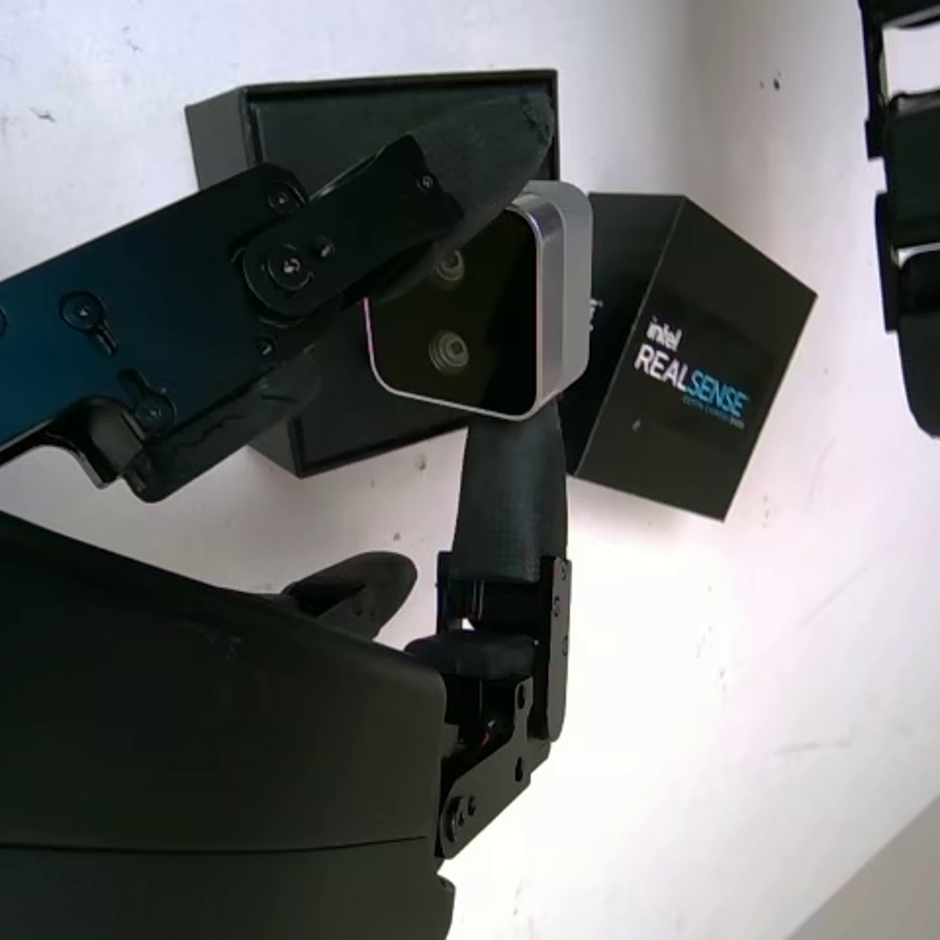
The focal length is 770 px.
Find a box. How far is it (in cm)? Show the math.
Pixel: (700, 318)
Edge pixels: (630, 493), (712, 219)
Span in the image = √((712 − 630)² + (493 − 219)²) = 286 px
Actual span ≈ 9.2 cm
Distance from the camera = focal length × actual span ÷ span in the image = 770 × 9.2 ÷ 286 = 24.8 cm
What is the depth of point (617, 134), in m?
0.263
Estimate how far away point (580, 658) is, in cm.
33.2
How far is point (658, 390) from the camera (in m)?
0.255
